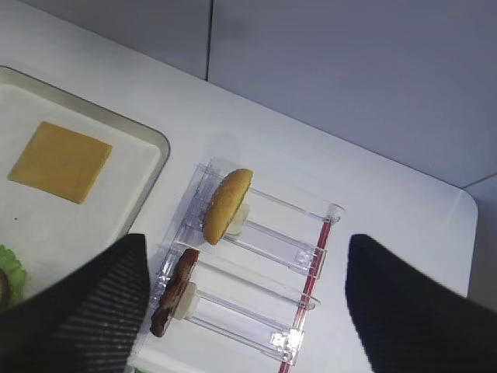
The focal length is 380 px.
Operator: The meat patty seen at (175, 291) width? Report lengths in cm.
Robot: approx. 1.8 centimeters
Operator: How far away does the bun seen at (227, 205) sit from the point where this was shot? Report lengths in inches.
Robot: approx. 15.4 inches
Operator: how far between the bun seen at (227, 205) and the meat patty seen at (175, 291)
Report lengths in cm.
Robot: approx. 9.7 centimeters
